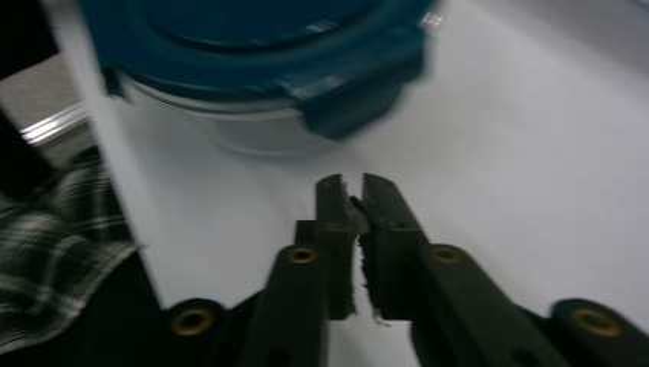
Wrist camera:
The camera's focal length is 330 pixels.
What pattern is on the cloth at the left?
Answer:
Dark plaid with pale lines
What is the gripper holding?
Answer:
The gripper isn't holding anything.
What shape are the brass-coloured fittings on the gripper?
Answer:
Round, like rings
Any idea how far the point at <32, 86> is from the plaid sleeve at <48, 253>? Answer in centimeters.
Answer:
136.6 cm
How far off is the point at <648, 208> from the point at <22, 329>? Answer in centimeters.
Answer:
35.5 cm
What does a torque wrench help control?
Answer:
How tightly a bolt is turned
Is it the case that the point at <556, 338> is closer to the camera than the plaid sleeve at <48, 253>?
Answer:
Yes
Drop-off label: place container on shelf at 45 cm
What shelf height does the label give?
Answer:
The label gives a shelf height of 45 cm.
